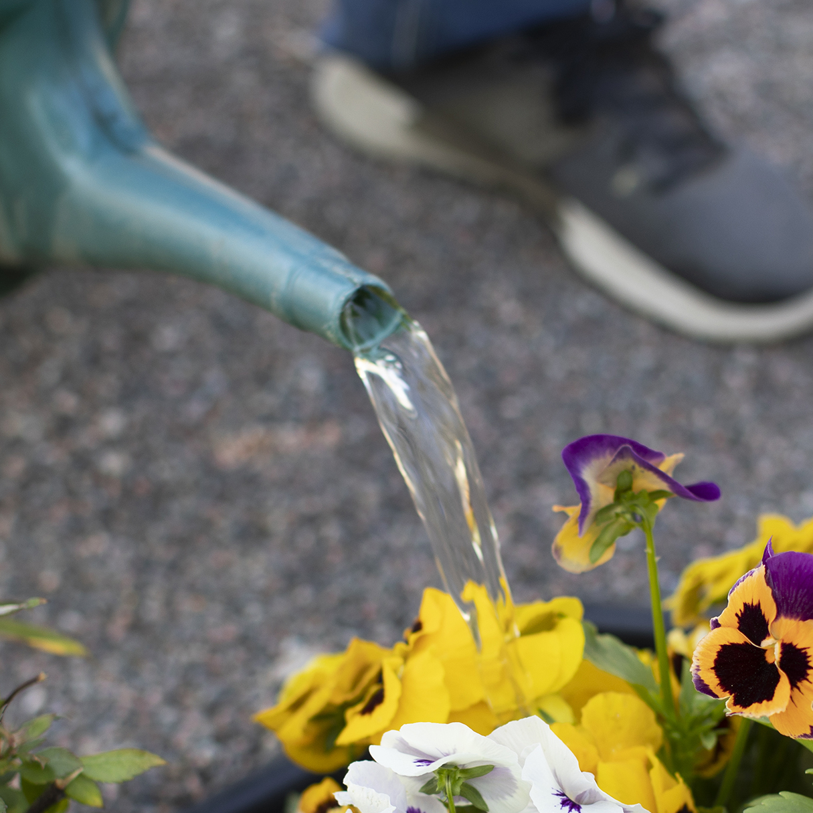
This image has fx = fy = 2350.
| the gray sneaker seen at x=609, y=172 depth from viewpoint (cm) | 103.1 |
